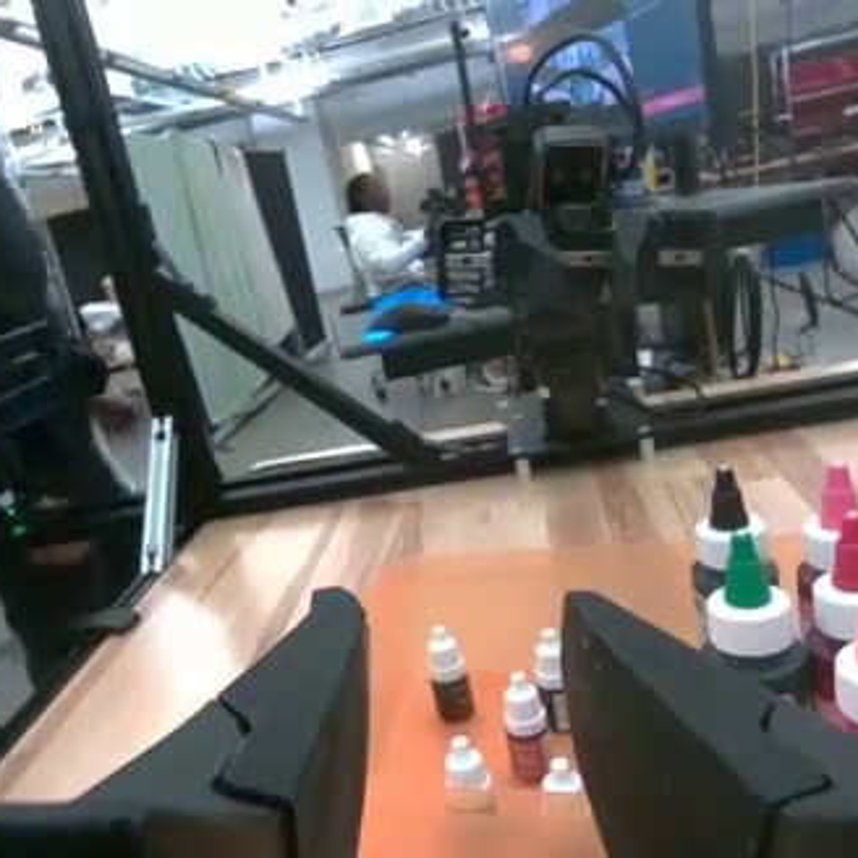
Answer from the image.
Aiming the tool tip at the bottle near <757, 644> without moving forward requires 11.4 cm to the right and 9.6 cm down.
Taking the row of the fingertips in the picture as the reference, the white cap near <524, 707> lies below it.
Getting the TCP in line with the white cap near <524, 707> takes 4.9 cm to the right and 16.4 cm down.
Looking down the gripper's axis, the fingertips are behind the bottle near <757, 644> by 14.9 cm.
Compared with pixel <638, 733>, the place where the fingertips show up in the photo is higher.
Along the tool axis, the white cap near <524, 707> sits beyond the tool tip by 20.8 cm.
